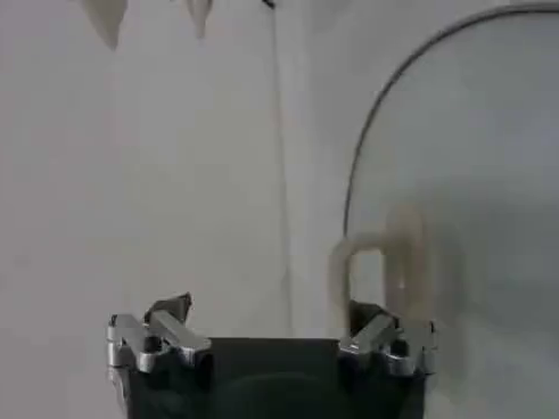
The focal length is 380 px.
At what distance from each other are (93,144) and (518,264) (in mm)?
547

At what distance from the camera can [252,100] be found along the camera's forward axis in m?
0.579

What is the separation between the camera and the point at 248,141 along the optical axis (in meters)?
0.585

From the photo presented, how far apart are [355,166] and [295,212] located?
22.1cm

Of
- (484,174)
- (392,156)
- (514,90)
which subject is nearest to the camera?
(514,90)

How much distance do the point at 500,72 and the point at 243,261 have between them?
47.4 cm

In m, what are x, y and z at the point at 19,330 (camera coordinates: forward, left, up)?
(0.553, 0.409, -0.191)

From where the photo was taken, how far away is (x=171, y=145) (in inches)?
22.24

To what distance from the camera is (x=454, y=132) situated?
0.215 metres

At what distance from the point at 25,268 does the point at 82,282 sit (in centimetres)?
8.9

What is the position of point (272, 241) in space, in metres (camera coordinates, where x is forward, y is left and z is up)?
(0.608, 0.013, -0.052)

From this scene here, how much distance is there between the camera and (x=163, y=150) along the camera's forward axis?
564 mm

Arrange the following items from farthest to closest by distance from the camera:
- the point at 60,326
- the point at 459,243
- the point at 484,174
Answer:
the point at 60,326, the point at 459,243, the point at 484,174

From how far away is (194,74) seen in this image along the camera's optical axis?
0.560 meters

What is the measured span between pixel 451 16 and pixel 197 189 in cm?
43.8

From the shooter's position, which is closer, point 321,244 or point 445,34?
point 445,34

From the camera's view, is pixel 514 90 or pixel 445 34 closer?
pixel 514 90

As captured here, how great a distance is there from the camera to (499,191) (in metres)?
0.190

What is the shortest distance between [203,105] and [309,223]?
249 mm

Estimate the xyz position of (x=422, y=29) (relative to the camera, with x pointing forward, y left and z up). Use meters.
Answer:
(0.230, -0.085, 0.107)

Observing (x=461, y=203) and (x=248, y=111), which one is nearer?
(x=461, y=203)

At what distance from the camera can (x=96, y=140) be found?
1.787 ft

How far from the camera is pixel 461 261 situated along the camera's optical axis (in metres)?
0.220
